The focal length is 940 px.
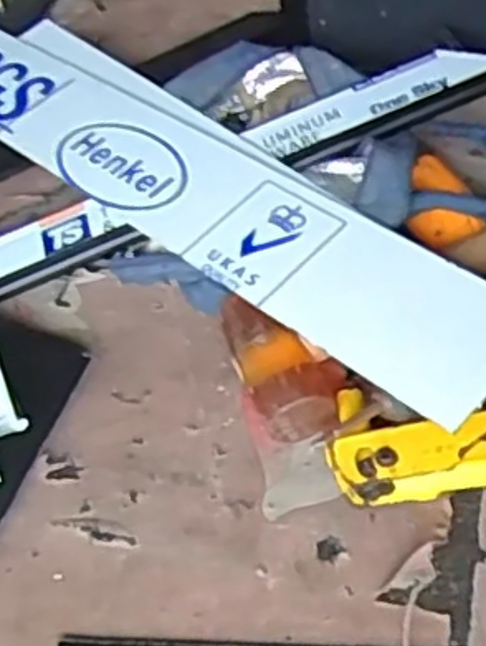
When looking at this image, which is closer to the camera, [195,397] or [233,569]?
[233,569]

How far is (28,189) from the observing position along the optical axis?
2.481 feet

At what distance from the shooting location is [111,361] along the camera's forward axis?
640 millimetres

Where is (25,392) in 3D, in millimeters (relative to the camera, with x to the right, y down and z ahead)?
(-139, 44, 616)

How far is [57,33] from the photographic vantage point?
2.725 feet

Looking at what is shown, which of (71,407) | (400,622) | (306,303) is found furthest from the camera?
(71,407)

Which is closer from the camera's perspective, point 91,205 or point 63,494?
point 63,494

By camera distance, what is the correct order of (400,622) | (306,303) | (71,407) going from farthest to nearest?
(71,407)
(306,303)
(400,622)

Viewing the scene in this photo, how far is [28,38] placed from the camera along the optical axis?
2.736 ft

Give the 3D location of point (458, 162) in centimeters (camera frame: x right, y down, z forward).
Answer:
(16.5, -12.3, 70.7)

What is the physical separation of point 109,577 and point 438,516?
0.618ft

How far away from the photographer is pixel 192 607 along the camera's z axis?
0.524 m

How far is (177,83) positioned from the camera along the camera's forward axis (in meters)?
0.718

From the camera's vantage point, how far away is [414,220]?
0.624 metres

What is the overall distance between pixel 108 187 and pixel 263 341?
0.178 meters

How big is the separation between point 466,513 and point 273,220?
0.217m

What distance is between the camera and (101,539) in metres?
0.558

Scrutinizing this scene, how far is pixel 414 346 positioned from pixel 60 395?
236 mm

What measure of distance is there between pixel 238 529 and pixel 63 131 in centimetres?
34.3

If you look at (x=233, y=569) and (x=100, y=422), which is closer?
(x=233, y=569)

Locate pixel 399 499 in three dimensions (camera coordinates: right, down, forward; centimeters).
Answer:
(9.0, 10.1, 53.9)

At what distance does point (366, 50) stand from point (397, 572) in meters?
0.409

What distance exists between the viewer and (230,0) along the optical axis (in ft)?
2.929
